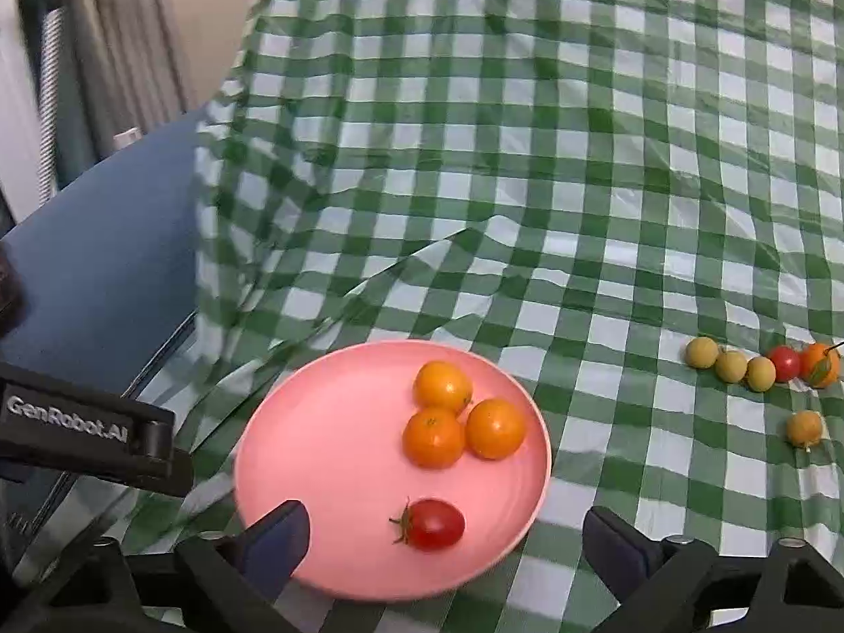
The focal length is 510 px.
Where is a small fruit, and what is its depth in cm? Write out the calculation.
Position in the image: (494, 422)
Endpoints: (495, 398), (495, 459)
Span in the image = 459 − 398 = 61 px
Actual span ≈ 3.9 cm
Depth = focal length × actual span / span in the image = 510 × 3.9 / 61 = 32.6 cm
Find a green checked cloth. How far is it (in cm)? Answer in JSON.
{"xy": [562, 161], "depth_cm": 48.7}
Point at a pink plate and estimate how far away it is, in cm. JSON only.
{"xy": [321, 440], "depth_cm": 33.8}
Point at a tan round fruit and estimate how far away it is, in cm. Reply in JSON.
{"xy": [702, 351], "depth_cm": 36.9}
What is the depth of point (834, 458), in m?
0.288
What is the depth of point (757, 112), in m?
0.419
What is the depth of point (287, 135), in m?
0.478
